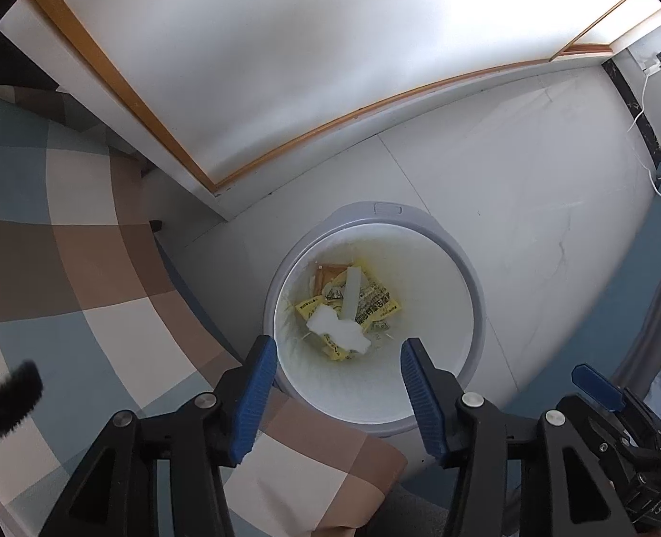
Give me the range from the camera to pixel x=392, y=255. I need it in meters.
0.36 m
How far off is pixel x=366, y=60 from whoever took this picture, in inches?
9 in
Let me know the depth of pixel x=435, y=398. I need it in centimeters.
8 cm
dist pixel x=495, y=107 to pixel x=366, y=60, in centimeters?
44 cm
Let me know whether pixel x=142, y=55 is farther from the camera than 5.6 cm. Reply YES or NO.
YES
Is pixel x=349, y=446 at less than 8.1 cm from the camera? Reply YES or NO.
NO
